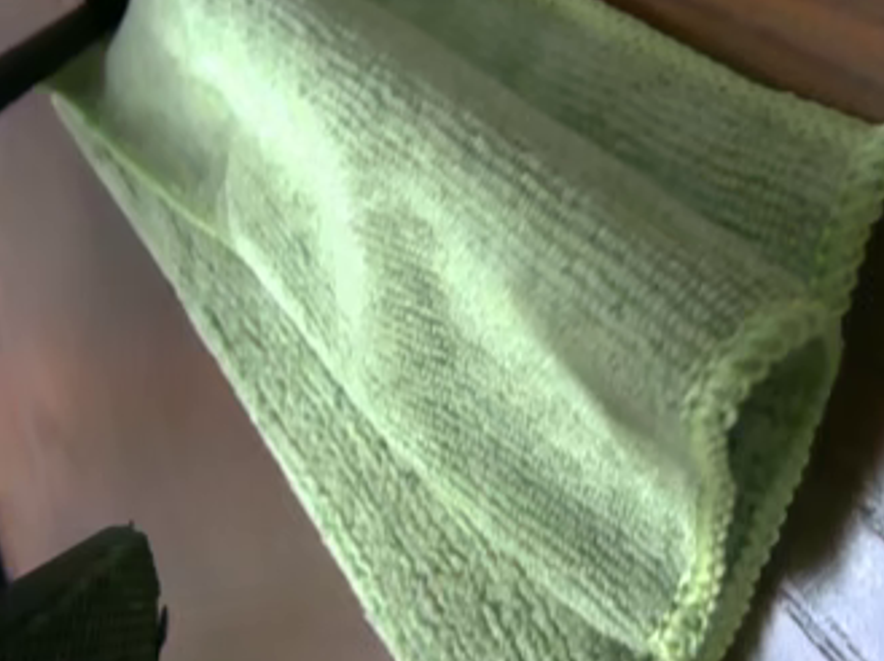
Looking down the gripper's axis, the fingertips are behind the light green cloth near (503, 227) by 1.4 in.
